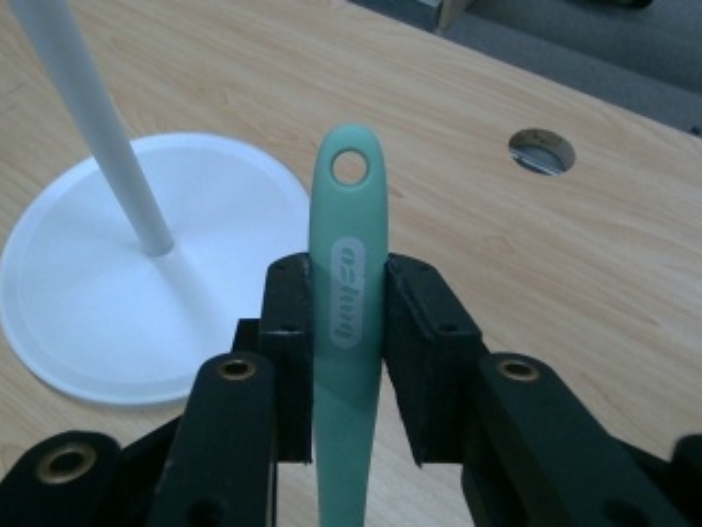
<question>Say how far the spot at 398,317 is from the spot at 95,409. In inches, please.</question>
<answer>9.0 inches</answer>
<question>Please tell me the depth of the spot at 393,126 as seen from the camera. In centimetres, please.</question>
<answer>38.7 centimetres</answer>
